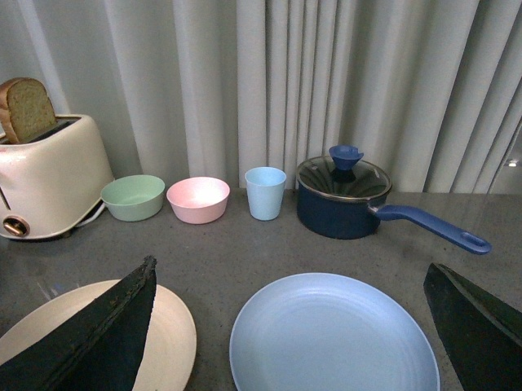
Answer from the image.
Which side would I find the light blue plate at (316, 331) on relative to my fingers, left or right?
=> Right.
Tell me how much farther the gripper must advance to line up with the light blue plate at (316, 331). I need it in cm.
=> 18.7 centimetres.
Left/right offset of the long handle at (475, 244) with respect to the end effector in cm?
=> Right by 26.8 centimetres.
